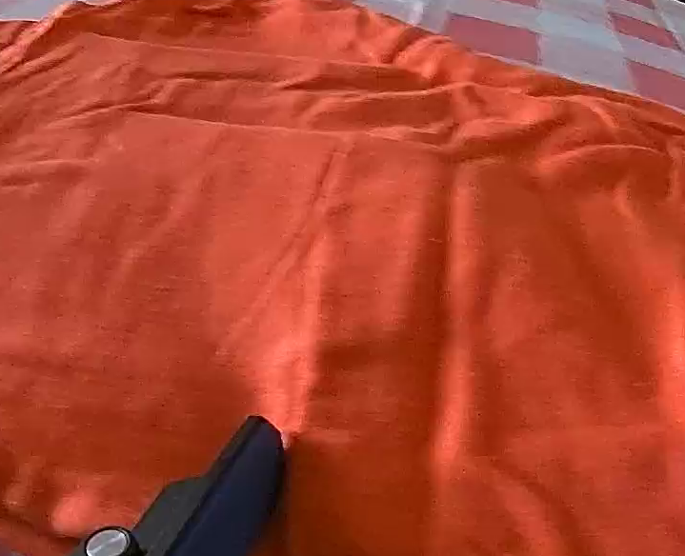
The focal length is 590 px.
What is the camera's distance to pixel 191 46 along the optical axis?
0.798 ft

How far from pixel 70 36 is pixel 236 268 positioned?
0.186 m

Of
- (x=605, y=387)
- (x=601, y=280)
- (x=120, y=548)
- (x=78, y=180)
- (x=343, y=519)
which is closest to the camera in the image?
(x=120, y=548)

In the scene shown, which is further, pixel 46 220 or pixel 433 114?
pixel 433 114

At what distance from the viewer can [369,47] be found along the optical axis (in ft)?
0.768

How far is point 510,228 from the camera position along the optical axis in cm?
15.6

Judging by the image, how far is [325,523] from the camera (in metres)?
0.103

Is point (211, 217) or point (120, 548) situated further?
point (211, 217)

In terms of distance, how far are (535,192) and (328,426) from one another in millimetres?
99

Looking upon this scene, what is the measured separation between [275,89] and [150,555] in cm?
17.8

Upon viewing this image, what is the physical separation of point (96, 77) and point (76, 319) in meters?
0.129

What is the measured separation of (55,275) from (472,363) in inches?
4.43

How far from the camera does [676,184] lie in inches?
6.95

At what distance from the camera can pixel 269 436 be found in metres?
0.110

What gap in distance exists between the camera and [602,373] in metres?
0.126

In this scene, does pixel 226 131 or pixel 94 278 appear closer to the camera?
pixel 94 278

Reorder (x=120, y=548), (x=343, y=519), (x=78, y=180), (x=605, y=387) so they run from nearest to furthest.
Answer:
1. (x=120, y=548)
2. (x=343, y=519)
3. (x=605, y=387)
4. (x=78, y=180)

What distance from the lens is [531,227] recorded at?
0.159 meters

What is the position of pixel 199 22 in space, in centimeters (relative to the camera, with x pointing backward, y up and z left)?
(-25.9, 11.9, 7.4)

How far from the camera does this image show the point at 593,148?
18.3cm

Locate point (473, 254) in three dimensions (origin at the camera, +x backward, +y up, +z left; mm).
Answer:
(-148, 6, -33)

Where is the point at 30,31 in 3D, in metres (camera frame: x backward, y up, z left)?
(-0.254, 0.120, 0.169)
